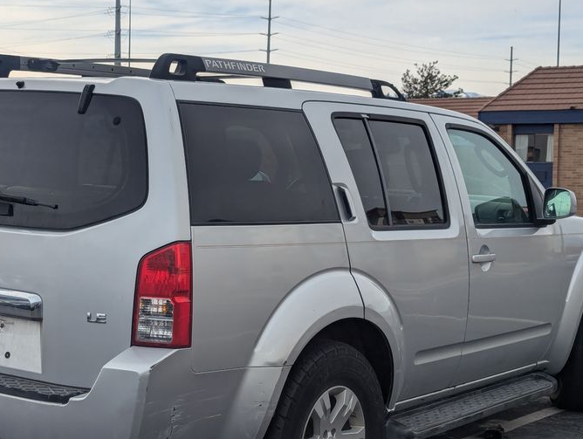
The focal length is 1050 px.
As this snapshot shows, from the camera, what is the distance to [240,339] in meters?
4.15

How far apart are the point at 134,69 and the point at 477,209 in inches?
79.6

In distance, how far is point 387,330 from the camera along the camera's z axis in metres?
4.92

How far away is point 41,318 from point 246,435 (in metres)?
0.94

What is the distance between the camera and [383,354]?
505 cm

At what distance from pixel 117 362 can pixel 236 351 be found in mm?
517

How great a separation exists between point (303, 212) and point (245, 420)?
96 centimetres

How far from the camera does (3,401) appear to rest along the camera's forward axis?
13.0 feet

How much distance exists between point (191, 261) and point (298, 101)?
1197mm

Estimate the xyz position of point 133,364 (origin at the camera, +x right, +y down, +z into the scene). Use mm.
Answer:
(-584, 534, 3826)

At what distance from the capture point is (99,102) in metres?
4.16

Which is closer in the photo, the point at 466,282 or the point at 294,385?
the point at 294,385

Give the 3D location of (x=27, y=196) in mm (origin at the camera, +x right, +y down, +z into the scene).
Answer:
(-1063, -92, 4171)

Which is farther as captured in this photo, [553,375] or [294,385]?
[553,375]

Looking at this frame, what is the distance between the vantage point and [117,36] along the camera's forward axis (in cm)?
4699

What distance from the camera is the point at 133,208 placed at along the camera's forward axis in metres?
3.97

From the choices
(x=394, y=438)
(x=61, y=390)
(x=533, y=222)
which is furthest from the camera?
(x=533, y=222)

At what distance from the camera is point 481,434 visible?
652 centimetres

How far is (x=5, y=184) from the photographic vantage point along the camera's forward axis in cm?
426

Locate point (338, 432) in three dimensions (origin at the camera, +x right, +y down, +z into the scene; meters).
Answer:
(0.21, 0.95, 4.65)

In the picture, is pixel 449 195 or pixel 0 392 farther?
pixel 449 195

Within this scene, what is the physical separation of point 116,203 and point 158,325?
505 millimetres

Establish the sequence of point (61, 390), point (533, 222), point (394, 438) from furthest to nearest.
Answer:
1. point (533, 222)
2. point (394, 438)
3. point (61, 390)
